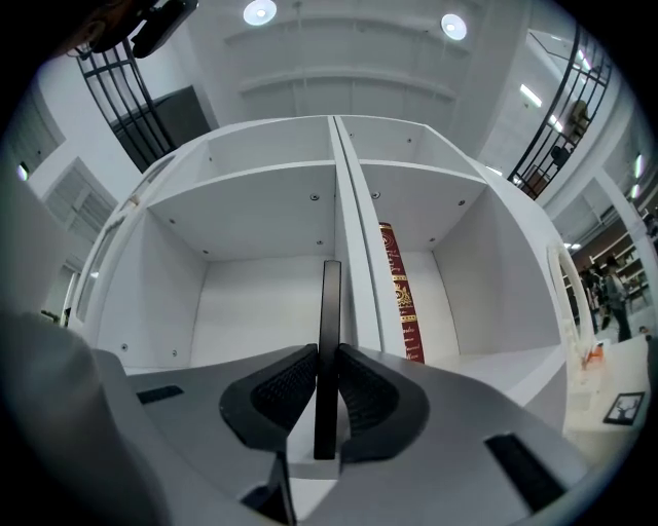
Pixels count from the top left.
Which is nearest the camera out of the spot at 430,253 and the spot at 447,306? Answer in a sentence.
=> The spot at 447,306 is nearer the lens.
Estimate the real-world distance between the spot at 437,297 and the spot at 430,253. A rough figure will do. Tell me briefly.
=> 0.13 metres
From this vantage point, how far off is the spot at 437,297? A rough figure will do. Tell me briefly.
=> Estimated at 0.35 metres.
